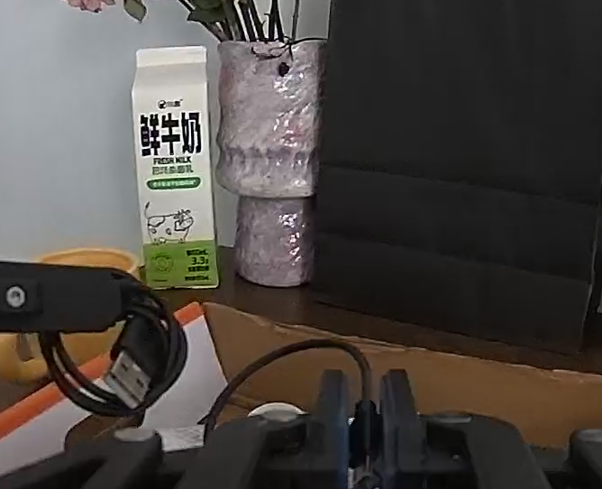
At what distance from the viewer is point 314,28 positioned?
0.69 m

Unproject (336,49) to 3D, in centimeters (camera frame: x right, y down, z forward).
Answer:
(3.0, -17.0, 57.0)

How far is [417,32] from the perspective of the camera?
0.53m

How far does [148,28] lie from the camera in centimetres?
81.3

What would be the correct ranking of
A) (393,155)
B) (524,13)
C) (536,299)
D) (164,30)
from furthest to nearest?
(164,30) → (393,155) → (536,299) → (524,13)

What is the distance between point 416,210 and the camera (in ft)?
1.85

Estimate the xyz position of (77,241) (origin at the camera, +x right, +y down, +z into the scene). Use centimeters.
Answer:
(-34.2, -0.4, 98.8)

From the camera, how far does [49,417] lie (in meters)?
0.32

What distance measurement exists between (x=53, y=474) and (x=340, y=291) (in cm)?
54.9

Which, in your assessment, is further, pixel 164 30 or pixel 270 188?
pixel 164 30

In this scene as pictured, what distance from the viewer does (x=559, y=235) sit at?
1.624ft

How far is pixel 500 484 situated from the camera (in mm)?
75

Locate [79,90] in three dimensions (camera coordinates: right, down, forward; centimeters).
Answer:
(-32.0, -21.7, 91.0)

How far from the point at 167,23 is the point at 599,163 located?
0.56 metres

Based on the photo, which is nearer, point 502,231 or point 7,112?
point 502,231

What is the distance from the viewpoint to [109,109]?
0.89 m

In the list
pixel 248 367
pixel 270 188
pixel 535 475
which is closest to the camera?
pixel 535 475

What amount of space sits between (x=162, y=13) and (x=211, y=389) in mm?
538

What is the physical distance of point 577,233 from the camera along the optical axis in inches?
19.11

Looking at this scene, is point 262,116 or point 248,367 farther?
point 262,116

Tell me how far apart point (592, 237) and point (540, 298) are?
2.66 inches

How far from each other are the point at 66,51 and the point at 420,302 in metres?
0.65

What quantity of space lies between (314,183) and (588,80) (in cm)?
26.9
